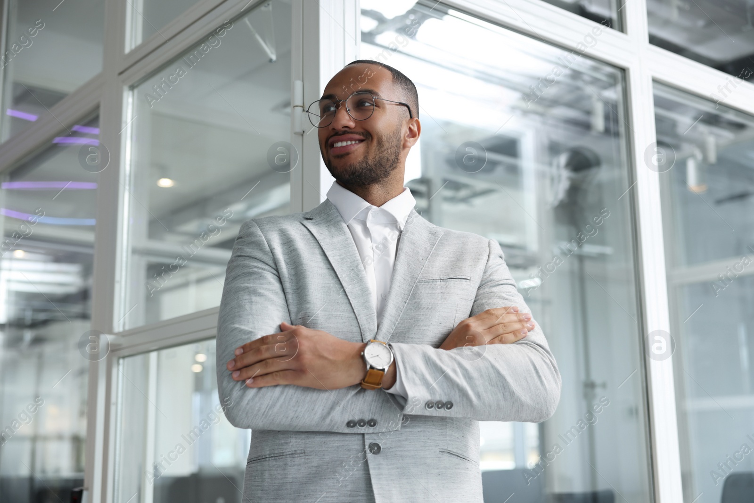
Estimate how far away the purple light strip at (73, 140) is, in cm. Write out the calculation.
Edge pixels: (53, 139), (99, 142)
Actual size ~ 20.3 cm
Size in the image = sqrt((99 - 53)**2 + (142 - 139)**2) = 46 px
Focal length ~ 720 px
Depth = focal length * actual size / size in the image = 720 * 20.3 / 46 = 317.7 cm
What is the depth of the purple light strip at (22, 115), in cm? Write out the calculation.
Edge pixels: (6, 111), (37, 118)
Actual size ~ 17.0 cm
Size in the image = sqrt((37 - 6)**2 + (118 - 111)**2) = 32 px
Depth = focal length * actual size / size in the image = 720 * 17.0 / 32 = 382.5 cm
